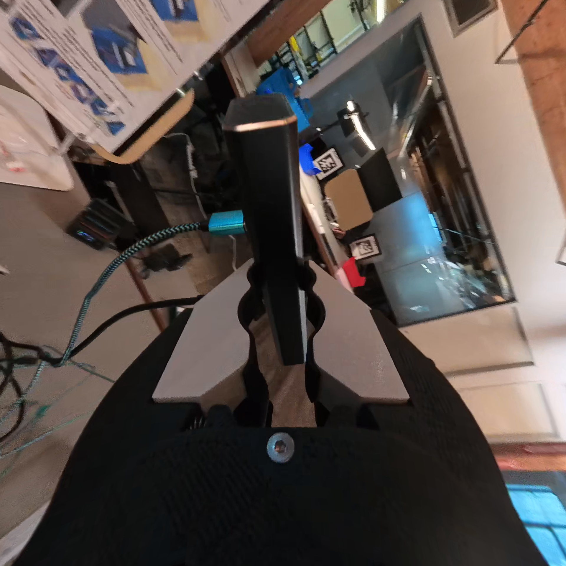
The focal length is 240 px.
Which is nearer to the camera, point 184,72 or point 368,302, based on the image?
point 184,72

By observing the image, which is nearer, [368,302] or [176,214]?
[176,214]

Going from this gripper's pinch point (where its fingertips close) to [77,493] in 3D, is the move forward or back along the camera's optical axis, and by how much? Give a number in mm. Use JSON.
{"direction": "back", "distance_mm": 107}

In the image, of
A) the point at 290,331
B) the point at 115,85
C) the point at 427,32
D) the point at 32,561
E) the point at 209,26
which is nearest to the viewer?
the point at 32,561

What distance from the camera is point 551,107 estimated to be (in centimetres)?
251.4

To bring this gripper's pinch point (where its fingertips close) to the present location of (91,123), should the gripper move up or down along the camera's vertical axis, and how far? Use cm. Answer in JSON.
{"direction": "up", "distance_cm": 28.1}

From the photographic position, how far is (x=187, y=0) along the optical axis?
0.37m

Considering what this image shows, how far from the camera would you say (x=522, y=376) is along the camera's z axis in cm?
336.6

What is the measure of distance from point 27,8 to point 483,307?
14.562ft

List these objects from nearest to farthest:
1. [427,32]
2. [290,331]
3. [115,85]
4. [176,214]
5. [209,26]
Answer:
1. [290,331]
2. [209,26]
3. [115,85]
4. [176,214]
5. [427,32]

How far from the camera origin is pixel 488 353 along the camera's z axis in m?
3.50

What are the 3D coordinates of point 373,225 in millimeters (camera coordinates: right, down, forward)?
(1371, -873, 3580)

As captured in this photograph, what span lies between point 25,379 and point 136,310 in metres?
0.21

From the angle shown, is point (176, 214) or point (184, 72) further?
point (176, 214)

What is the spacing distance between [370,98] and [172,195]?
3.06 m

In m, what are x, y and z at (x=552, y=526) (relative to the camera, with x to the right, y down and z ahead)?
(3.924, 3.550, 3.456)

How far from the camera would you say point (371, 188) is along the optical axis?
1424 mm

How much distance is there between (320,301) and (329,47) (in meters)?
4.58

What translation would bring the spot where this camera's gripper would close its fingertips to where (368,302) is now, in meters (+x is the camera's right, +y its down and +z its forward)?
(1.433, 0.336, 3.818)

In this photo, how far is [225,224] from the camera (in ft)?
0.36

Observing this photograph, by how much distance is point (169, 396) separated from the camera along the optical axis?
0.210ft

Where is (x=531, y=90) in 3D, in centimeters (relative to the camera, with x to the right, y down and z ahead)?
(265.3, -205.4, 253.9)

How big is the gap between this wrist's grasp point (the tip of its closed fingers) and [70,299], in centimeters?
54.0

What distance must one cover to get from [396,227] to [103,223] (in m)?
3.70

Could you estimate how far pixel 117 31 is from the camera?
377mm

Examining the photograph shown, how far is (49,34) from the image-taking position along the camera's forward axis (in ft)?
1.20

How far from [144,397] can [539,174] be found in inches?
165.88
